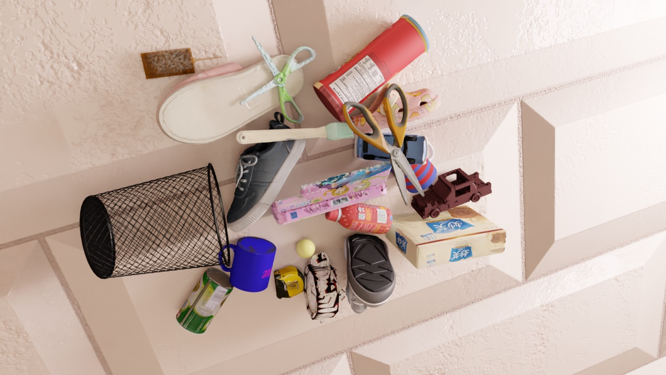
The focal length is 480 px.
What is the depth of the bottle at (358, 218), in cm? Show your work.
Edges: (325, 213), (391, 223)
Actual span across the line of sight ≈ 14.1 cm
Apparent span = √((391 - 325)² + (223 - 213)²) = 67 px
Distance = focal length × actual span / apparent span = 480 × 14.1 / 67 = 101.0 cm
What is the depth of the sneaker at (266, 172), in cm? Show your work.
Edges: (288, 126), (228, 227)
Actual span across the line of sight ≈ 21.9 cm
Apparent span = √((288 - 228)² + (227 - 126)²) = 117 px
Distance = focal length × actual span / apparent span = 480 × 21.9 / 117 = 89.8 cm
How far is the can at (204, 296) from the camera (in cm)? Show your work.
Edges: (224, 272), (186, 329)
Actual span across the line of sight ≈ 13.9 cm
Apparent span = √((224 - 186)² + (329 - 272)²) = 69 px
Distance = focal length × actual span / apparent span = 480 × 13.9 / 69 = 96.7 cm
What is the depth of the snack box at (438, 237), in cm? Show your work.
Edges: (392, 245), (503, 230)
Actual span across the line of sight ≈ 24.1 cm
Apparent span = √((503 - 392)² + (245 - 230)²) = 112 px
Distance = focal length × actual span / apparent span = 480 × 24.1 / 112 = 103.3 cm
